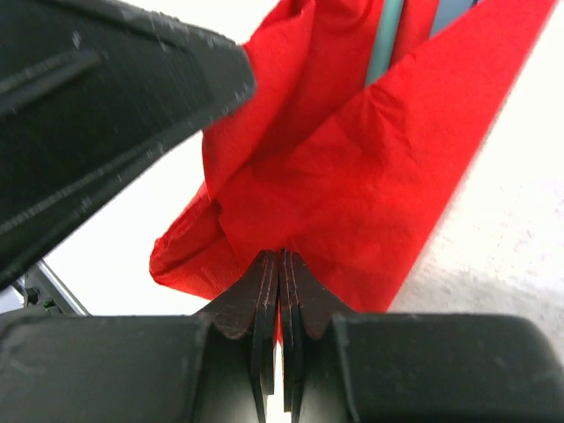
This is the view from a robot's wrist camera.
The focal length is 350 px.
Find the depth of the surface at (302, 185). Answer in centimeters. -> Looks like 15 centimeters.
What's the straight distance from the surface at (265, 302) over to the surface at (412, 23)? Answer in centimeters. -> 12 centimeters
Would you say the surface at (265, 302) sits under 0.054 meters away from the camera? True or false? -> False.
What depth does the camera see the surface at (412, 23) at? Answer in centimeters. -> Close to 13 centimeters.
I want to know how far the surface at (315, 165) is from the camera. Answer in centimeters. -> It's about 15 centimeters away.
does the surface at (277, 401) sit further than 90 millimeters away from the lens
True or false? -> True.
